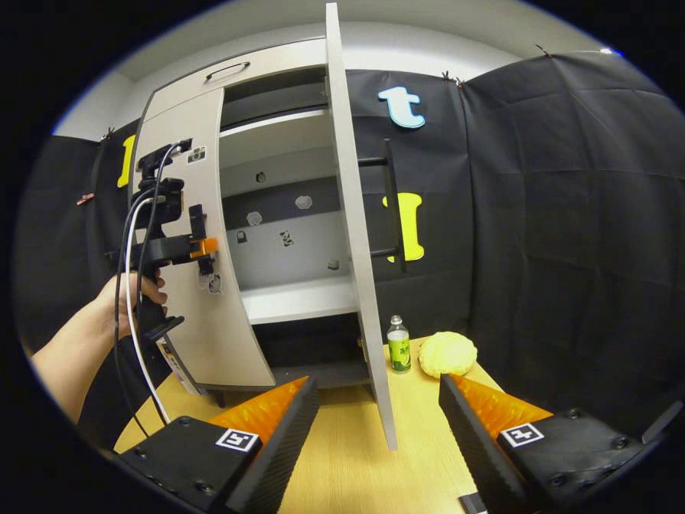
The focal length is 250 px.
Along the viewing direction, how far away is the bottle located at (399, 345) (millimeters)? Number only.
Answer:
601
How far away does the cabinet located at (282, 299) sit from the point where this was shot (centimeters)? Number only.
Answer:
59.0
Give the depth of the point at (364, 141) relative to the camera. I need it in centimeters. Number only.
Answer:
67.6
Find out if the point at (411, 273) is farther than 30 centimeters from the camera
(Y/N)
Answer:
Y
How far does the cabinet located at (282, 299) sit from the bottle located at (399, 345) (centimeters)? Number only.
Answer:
33.4
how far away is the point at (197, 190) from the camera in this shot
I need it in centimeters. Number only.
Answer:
35.7
